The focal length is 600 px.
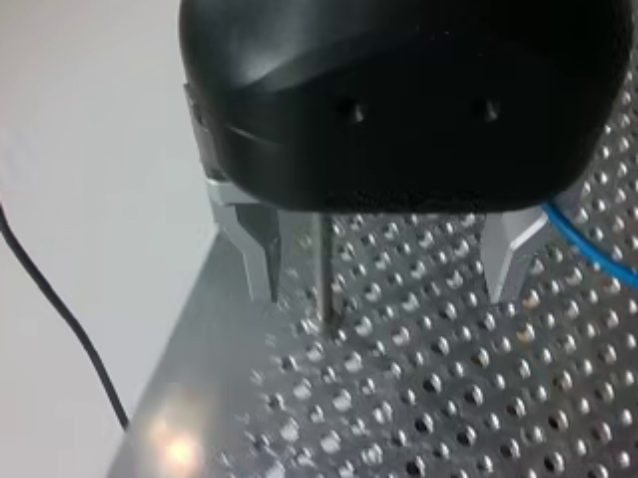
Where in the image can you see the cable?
(627, 275)

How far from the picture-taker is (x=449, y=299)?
314mm

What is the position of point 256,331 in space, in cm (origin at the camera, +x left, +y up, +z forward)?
(3.2, -4.7, 30.8)

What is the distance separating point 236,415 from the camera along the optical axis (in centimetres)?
28.6

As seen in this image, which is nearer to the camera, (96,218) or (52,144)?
(96,218)

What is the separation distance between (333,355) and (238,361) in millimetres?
48

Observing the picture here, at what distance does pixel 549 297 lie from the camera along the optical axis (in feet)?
1.030

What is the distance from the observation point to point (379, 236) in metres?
0.336

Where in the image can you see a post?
(325, 273)

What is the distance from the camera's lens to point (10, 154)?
1.249 ft

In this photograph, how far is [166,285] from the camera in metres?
0.331

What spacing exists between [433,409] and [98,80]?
0.994 ft

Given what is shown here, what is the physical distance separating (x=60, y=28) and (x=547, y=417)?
40.7 centimetres

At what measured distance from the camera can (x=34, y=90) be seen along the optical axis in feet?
1.345

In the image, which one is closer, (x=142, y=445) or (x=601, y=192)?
(x=142, y=445)

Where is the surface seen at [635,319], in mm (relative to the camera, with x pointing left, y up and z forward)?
(-163, -42, 306)

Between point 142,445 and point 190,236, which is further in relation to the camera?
point 190,236

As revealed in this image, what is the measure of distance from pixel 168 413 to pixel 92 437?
40 mm

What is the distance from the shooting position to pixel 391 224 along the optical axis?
0.340m
